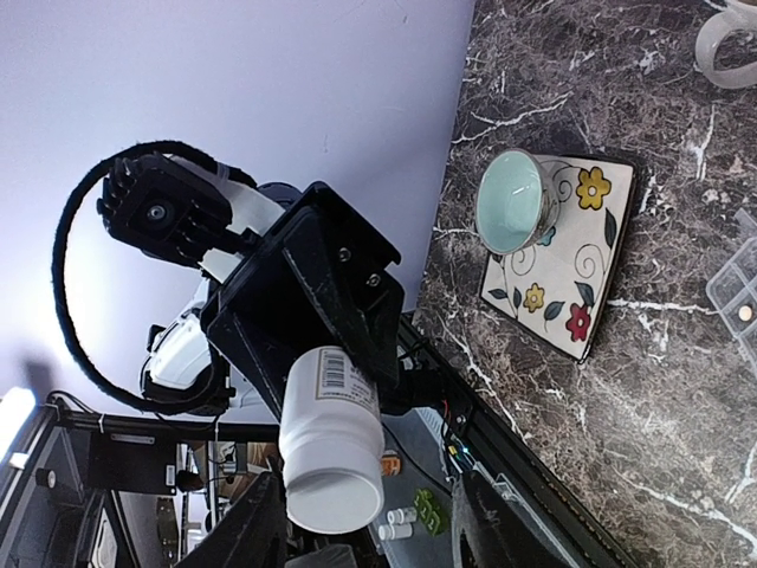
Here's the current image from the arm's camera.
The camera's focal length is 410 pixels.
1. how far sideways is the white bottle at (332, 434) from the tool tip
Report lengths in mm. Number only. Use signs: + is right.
-10
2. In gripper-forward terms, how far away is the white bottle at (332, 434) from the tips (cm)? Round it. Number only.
2
